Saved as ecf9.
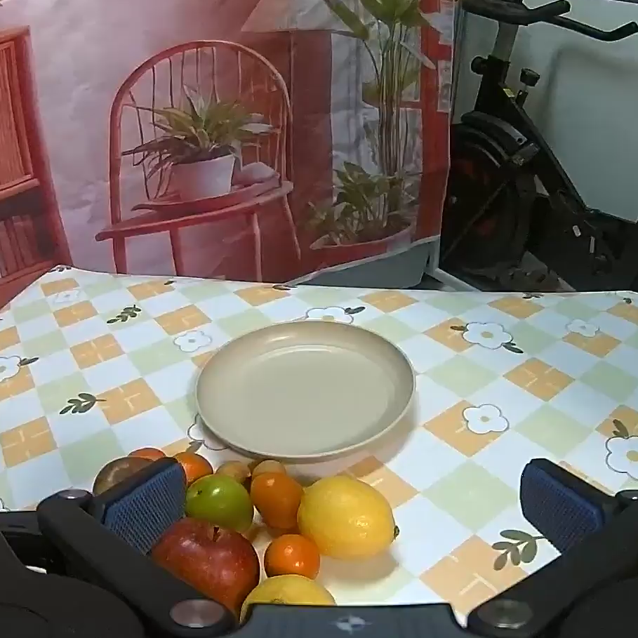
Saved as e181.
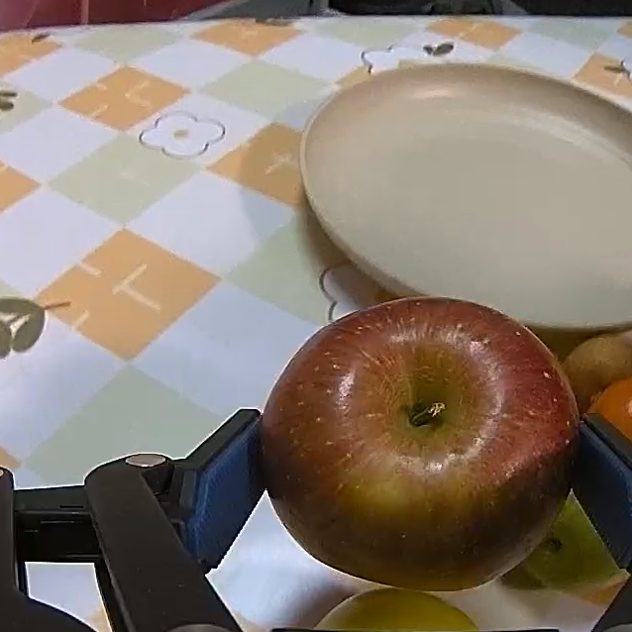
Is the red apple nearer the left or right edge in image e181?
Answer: right
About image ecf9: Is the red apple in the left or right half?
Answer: left
